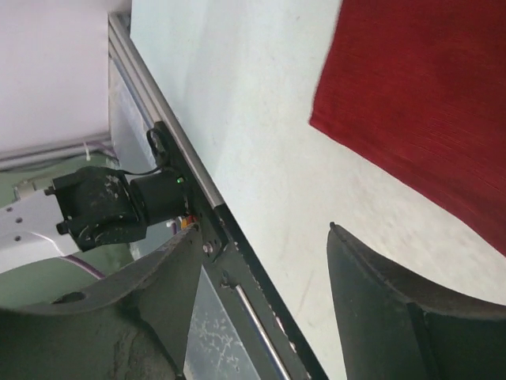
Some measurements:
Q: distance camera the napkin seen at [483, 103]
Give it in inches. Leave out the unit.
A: 5.9
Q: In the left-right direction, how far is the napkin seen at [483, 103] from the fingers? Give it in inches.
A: right: 3.8
